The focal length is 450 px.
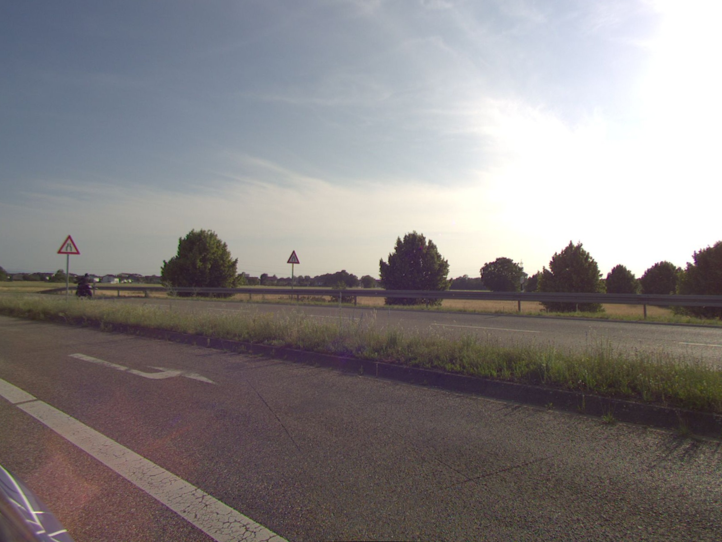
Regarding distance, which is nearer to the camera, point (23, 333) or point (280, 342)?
point (280, 342)

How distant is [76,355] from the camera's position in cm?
903

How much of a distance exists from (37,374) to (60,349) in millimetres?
2931

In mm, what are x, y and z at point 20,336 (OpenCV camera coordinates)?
(-8964, 1684, 12251)

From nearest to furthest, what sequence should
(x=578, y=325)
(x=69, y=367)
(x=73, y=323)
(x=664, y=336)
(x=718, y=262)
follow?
(x=69, y=367) < (x=664, y=336) < (x=578, y=325) < (x=73, y=323) < (x=718, y=262)

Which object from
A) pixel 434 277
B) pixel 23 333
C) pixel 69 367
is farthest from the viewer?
pixel 434 277

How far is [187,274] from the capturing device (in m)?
35.6

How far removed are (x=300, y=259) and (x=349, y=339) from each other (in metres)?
17.5

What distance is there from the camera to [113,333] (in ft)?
41.1

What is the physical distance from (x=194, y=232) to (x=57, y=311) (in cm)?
2181

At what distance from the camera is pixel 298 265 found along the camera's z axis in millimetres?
25479

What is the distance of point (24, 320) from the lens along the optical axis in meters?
17.1

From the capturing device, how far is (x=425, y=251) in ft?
100

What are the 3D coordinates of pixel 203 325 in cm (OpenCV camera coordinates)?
(-385, 130, 1122)

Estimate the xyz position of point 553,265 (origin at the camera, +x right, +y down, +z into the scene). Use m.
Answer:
(13.99, -0.36, 32.07)

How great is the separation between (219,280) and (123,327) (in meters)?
24.1

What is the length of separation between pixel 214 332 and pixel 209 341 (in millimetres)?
699

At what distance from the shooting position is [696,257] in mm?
36010

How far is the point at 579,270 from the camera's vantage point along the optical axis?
3096 centimetres

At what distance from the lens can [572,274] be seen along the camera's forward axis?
3083 cm

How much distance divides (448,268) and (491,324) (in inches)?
719

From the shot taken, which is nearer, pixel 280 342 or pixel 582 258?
pixel 280 342

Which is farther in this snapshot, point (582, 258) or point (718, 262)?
point (718, 262)
